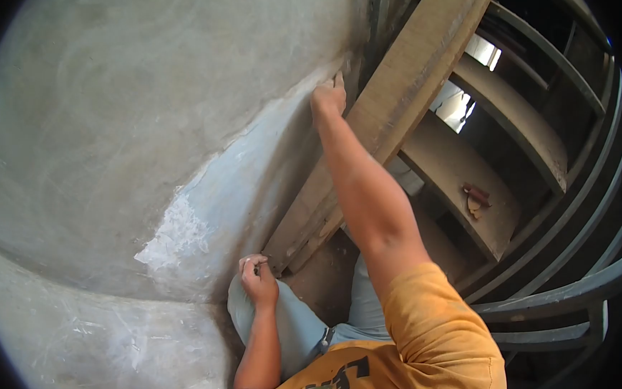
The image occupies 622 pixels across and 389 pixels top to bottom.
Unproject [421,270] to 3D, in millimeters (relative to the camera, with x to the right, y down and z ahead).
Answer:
(128, 88, 222)

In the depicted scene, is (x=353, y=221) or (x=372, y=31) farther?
(x=372, y=31)

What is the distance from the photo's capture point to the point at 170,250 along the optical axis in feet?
1.084

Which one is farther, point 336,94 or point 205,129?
point 336,94

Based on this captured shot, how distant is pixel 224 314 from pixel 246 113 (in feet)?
2.374

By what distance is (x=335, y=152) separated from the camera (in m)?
0.361

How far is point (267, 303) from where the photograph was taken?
429 mm

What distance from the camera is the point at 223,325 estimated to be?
1.987ft

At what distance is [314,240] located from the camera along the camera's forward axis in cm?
64.9

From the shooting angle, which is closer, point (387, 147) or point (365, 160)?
point (365, 160)

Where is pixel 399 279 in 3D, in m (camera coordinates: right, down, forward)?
(0.103, 0.098, 0.226)

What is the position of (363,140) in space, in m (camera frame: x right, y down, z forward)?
(0.113, -0.115, 0.452)

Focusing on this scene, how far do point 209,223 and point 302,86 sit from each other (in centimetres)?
32.7

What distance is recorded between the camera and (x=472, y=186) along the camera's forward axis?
1.643 feet

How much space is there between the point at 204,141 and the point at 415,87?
397 millimetres

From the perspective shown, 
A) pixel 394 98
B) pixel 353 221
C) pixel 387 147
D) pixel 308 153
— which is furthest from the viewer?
pixel 308 153

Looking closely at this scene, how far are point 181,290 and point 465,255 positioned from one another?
0.836m

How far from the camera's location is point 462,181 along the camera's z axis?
0.527 meters

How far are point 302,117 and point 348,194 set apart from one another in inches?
9.54

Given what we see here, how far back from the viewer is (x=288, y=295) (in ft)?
1.815

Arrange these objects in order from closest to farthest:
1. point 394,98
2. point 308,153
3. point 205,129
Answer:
point 205,129
point 394,98
point 308,153

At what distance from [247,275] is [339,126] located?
36.2 centimetres

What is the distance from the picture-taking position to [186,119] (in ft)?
0.747
